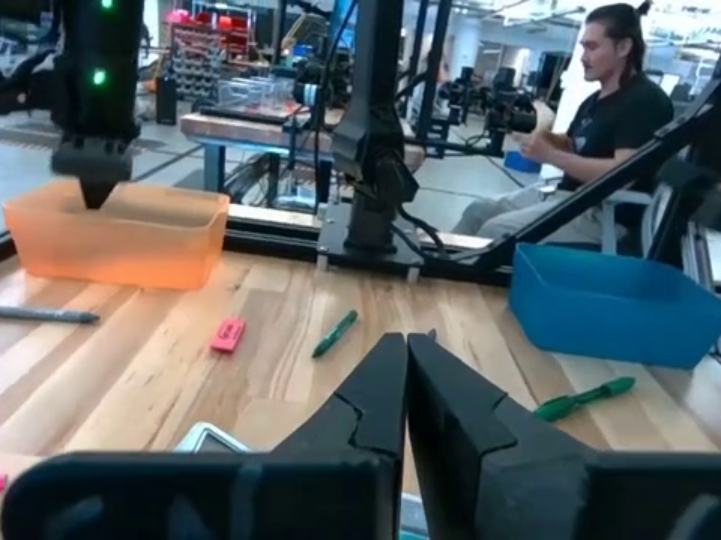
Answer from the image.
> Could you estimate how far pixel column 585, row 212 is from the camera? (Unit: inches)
Pixel column 585, row 212 sits about 23.2 inches away.
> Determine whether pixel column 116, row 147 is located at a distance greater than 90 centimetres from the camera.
No
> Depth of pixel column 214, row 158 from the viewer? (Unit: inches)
62.8 inches.
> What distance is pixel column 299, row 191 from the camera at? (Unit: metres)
It's 2.590 metres away.
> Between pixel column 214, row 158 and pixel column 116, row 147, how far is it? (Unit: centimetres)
Roughly 123.7 centimetres in a straight line.
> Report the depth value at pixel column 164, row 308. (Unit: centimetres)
It's 44.8 centimetres away.
